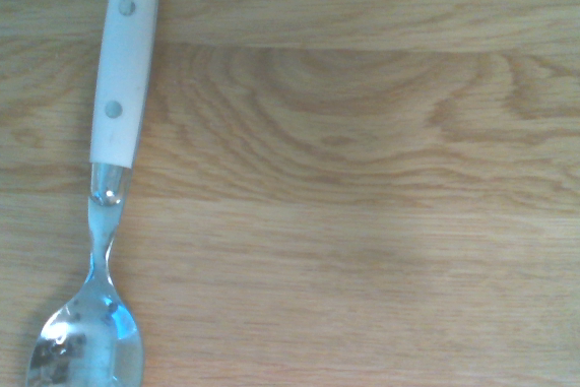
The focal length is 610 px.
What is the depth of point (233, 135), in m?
0.20
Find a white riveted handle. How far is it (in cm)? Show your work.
Location: (130, 21)
Edges: (99, 57), (150, 64)
Span in pixels = √((150 - 99)² + (64 - 57)²) = 51 px
Real span ≈ 1.5 cm
Distance = focal length · real span / span in pixels = 610 · 1.5 / 51 = 17.9 cm
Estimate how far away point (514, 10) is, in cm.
20.3
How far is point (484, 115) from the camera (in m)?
0.20
